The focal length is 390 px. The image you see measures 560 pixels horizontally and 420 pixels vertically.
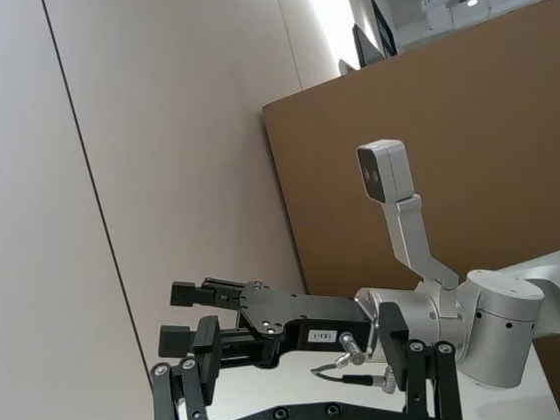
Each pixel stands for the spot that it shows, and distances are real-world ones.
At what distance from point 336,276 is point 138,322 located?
1.881ft

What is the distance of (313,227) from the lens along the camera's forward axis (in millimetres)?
1043

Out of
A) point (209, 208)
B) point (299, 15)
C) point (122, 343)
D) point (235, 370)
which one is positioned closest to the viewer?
point (122, 343)

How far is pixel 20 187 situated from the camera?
18.30 inches

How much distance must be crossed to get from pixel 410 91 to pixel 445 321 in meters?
0.694

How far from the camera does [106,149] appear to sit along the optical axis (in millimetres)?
586

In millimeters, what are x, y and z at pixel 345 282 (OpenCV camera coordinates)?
(169, 188, 1025)

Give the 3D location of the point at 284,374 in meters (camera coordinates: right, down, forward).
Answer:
(0.007, 0.263, 0.640)

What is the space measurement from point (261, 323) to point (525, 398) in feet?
1.307

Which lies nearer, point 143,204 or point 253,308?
point 253,308

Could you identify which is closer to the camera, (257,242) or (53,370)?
(53,370)

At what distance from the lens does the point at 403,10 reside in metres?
3.485

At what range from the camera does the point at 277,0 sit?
1340 mm

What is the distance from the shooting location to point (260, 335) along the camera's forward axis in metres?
0.263

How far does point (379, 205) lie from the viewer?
94.8 cm

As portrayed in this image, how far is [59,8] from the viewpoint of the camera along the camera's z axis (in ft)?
1.788

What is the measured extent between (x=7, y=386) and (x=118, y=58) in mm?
482
